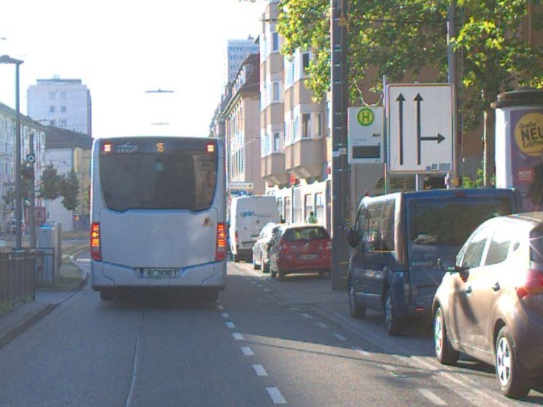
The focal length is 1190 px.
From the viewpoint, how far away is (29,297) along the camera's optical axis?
23.3 m

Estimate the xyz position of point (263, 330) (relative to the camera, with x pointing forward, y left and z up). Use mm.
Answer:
(17738, 123, -1806)

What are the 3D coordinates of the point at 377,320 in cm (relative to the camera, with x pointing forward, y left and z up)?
(1911, -168, -179)

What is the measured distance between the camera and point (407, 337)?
16.4 m

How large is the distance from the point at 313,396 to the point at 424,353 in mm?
3862

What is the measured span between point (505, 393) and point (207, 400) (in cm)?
274

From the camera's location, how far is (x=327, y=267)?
32.6 m

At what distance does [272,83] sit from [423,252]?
54.0 metres

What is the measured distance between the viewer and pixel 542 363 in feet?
34.3

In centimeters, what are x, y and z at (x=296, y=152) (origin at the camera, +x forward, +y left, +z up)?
(5838, -122, 238)

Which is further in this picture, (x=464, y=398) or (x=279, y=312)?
(x=279, y=312)

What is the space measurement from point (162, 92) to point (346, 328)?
45.9 m

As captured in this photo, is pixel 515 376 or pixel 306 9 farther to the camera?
pixel 306 9

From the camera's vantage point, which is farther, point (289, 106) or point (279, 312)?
point (289, 106)

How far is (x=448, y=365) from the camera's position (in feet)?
43.5

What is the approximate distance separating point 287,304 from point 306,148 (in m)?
33.9

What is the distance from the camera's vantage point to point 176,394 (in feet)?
36.3

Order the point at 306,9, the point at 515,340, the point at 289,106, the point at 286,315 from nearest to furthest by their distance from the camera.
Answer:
the point at 515,340, the point at 286,315, the point at 306,9, the point at 289,106

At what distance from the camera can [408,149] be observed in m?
22.6

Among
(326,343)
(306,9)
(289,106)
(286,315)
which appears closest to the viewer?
(326,343)

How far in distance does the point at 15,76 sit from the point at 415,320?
33.2ft

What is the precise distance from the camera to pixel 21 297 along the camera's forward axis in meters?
21.5

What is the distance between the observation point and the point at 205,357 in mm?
14050
